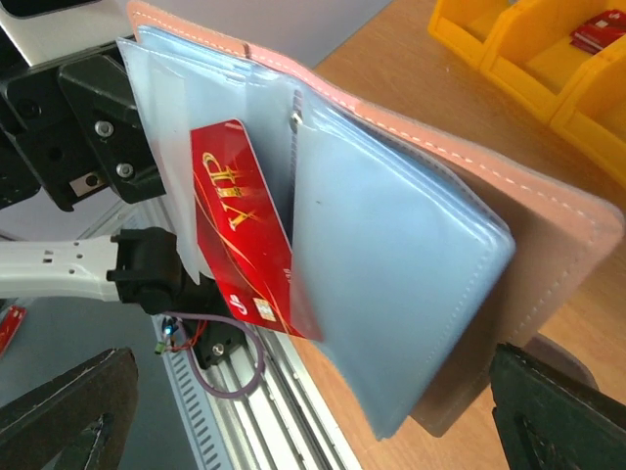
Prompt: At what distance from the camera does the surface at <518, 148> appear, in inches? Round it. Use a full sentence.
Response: The estimated depth of the surface at <518, 148> from the camera is 18 inches.

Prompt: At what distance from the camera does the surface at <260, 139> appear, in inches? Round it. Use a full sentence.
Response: The surface at <260, 139> appears at a camera distance of 4 inches.

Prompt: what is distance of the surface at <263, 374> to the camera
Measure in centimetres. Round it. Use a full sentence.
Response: The distance between the lens and the surface at <263, 374> is 46 centimetres.

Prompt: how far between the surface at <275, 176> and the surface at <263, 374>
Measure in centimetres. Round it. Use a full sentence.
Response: The vector from the surface at <275, 176> to the surface at <263, 374> has a length of 39 centimetres.

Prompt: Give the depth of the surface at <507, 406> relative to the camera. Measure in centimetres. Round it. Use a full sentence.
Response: The camera sees the surface at <507, 406> at a depth of 9 centimetres.

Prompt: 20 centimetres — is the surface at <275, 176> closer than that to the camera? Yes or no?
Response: yes

